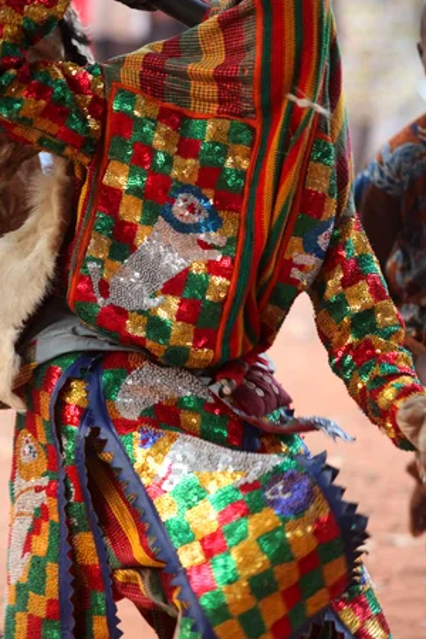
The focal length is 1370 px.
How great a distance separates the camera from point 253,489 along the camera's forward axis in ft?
9.81

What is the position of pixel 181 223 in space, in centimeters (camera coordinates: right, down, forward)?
(-8, -23, 323)

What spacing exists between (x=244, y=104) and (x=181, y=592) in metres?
1.12

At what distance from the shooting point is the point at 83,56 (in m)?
3.42

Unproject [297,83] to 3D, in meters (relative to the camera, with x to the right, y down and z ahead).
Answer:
(0.20, -0.55, 3.16)

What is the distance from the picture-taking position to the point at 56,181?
3.36m

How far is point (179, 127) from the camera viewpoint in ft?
10.6

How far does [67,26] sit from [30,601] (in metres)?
1.41

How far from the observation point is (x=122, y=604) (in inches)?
216

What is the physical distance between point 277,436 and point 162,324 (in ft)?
1.38

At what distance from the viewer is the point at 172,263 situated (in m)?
3.23

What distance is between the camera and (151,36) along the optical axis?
1621 centimetres

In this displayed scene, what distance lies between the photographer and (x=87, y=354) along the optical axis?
10.8 ft

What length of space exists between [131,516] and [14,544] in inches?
13.7

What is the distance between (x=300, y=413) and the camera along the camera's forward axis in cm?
811

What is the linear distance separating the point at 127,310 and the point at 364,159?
1216 cm

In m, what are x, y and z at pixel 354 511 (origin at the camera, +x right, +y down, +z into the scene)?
(0.31, 0.42, 2.98)

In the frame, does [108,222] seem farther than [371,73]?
No

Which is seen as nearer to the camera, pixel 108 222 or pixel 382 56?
pixel 108 222

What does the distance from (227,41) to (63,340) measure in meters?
0.81

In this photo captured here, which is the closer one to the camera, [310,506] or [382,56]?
[310,506]
